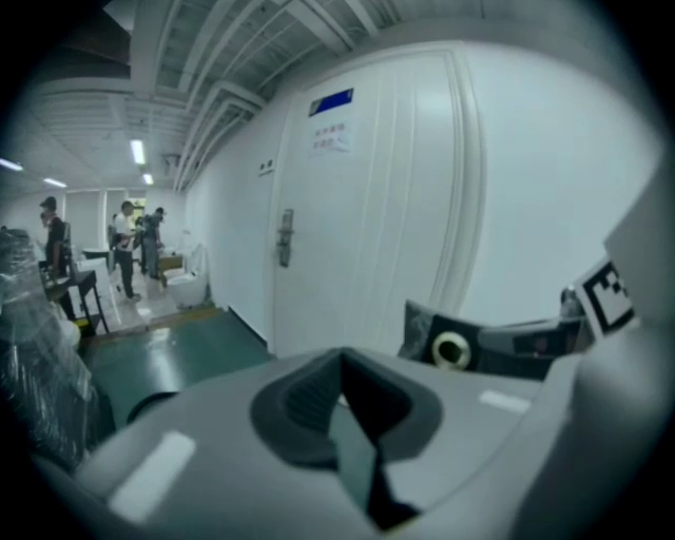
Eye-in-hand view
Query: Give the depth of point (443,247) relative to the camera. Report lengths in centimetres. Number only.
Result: 49.2
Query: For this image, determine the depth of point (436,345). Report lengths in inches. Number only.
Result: 8.5
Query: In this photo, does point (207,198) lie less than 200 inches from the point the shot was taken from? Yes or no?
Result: Yes.
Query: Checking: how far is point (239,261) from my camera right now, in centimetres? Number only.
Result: 134.4
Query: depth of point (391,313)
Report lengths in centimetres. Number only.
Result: 62.0
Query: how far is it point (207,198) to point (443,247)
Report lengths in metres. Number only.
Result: 2.975
